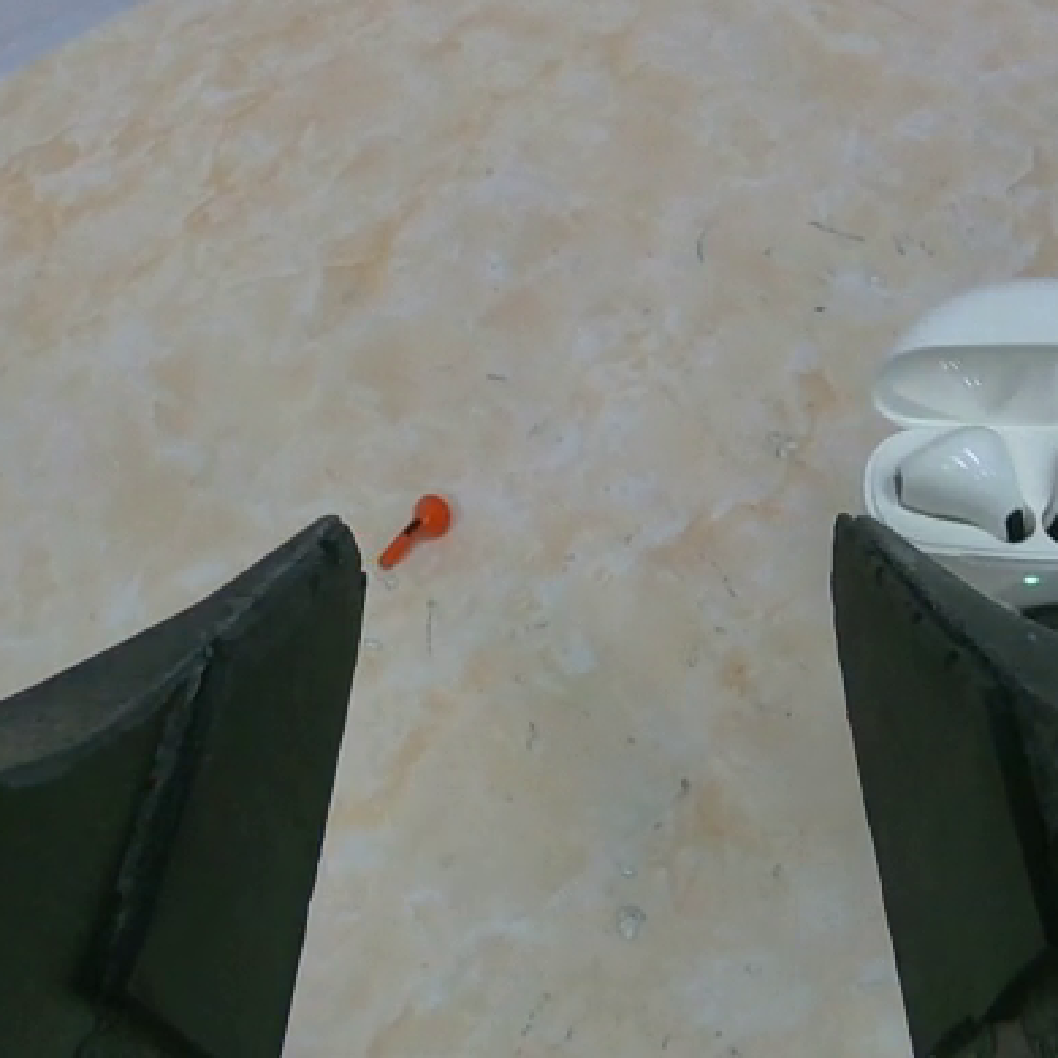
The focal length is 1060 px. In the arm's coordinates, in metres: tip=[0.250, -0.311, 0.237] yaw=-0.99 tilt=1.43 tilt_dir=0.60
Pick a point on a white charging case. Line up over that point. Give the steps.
White charging case: pixel (1032, 359)
Spot straight below the gripper: (708, 836)
Error right in the picture: about 0.062 m
Error up in the picture: about 0.022 m
Picture right, in the arm's axes = (cos(yaw), sin(yaw)) = (cos(-0.99), sin(-0.99)) = (0.549, -0.836)
Picture up, in the arm's axes = (-sin(yaw), cos(yaw)) = (0.836, 0.549)
Move = error right * picture right + error up * picture up = 0.062 * (0.549, -0.836) + 0.022 * (0.836, 0.549) = (0.052, -0.040) m
New position = tip + move = (0.250, -0.311) + (0.052, -0.040) = (0.302, -0.351) m
Length of the move = sqrt(0.052^2 + (-0.040)^2) = 0.066 m
Lined up to begin with (within 0.02 m)? 0.066 >= 0.02, so no
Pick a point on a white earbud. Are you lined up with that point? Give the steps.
White earbud: pixel (961, 476)
Spot straight below the gripper: (708, 836)
Error right in the picture: about 0.050 m
Error up in the picture: about 0.008 m
Picture right, in the arm's axes = (cos(yaw), sin(yaw)) = (cos(-0.99), sin(-0.99)) = (0.549, -0.836)
Picture up, in the arm's axes = (-sin(yaw), cos(yaw)) = (0.836, 0.549)
Move = error right * picture right + error up * picture up = 0.050 * (0.549, -0.836) + 0.008 * (0.836, 0.549) = (0.034, -0.037) m
New position = tip + move = (0.250, -0.311) + (0.034, -0.037) = (0.284, -0.348) m
Length of the move = sqrt(0.034^2 + (-0.037)^2) = 0.050 m
Lined up (within 0.02 m)? 0.050 >= 0.02, so no
